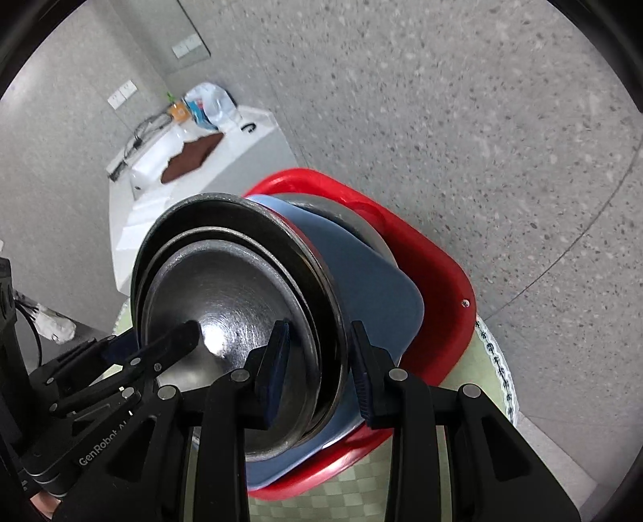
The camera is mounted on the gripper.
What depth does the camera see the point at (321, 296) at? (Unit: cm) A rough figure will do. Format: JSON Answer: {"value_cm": 11}
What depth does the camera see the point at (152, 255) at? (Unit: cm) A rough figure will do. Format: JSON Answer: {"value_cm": 12}
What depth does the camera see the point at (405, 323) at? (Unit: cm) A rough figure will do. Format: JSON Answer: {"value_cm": 12}
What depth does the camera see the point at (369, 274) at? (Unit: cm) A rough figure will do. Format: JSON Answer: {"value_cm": 14}
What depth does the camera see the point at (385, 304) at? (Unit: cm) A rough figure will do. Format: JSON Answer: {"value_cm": 13}
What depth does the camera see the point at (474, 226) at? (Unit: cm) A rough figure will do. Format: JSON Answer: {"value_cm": 33}
